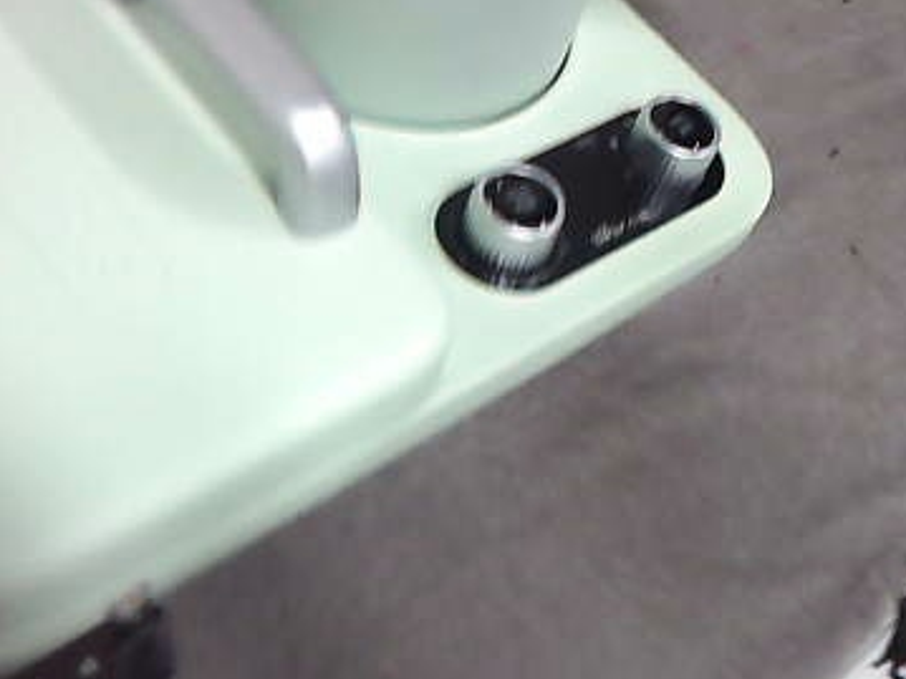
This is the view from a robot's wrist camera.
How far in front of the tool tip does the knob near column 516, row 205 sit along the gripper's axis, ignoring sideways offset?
About 27.5 centimeters
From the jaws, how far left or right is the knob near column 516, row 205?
0.9 centimeters left
